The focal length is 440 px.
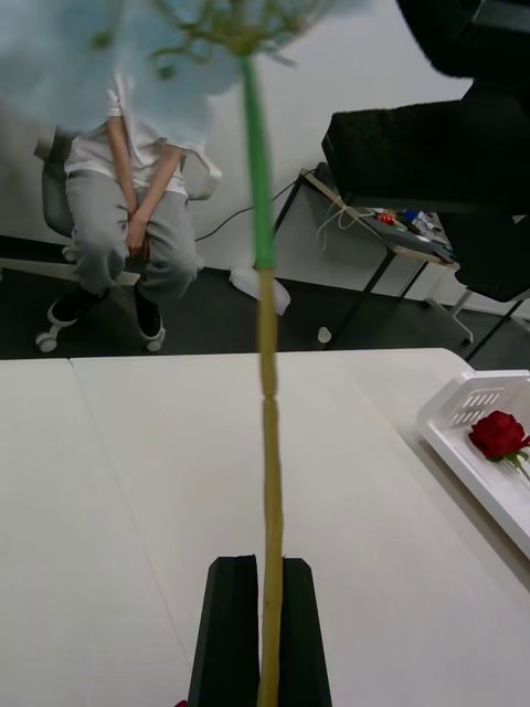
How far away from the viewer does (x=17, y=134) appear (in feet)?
5.15

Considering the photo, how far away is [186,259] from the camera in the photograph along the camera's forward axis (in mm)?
1311

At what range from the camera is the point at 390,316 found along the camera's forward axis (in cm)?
322.1

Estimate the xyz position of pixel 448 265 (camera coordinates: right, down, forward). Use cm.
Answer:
(90.0, -42.7, 208.7)

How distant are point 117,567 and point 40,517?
0.07m

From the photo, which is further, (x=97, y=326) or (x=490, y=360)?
(x=490, y=360)

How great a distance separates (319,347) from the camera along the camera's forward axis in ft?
7.74

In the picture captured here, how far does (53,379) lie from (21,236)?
5.576 ft

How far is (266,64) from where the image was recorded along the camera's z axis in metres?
1.81

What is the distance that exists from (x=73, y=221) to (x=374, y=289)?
2.59 m

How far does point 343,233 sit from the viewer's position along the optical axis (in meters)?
2.70

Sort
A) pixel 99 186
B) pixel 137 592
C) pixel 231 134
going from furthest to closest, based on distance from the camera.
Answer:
pixel 231 134 → pixel 99 186 → pixel 137 592

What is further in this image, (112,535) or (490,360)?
(490,360)

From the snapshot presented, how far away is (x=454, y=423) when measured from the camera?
0.70m

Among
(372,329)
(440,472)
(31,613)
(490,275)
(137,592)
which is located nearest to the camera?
(490,275)

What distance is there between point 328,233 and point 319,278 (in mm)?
353

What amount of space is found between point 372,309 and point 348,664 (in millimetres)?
2960

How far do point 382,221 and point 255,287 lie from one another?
2.480 feet

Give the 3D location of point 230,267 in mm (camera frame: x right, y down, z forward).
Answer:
(-185, -490, 2471)

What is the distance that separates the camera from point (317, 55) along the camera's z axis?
6.199 feet

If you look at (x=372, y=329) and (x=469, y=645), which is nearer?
(x=469, y=645)

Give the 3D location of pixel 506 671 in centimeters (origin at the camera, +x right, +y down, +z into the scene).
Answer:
(23.1, 30.1, 40.6)

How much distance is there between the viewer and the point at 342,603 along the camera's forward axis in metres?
0.39
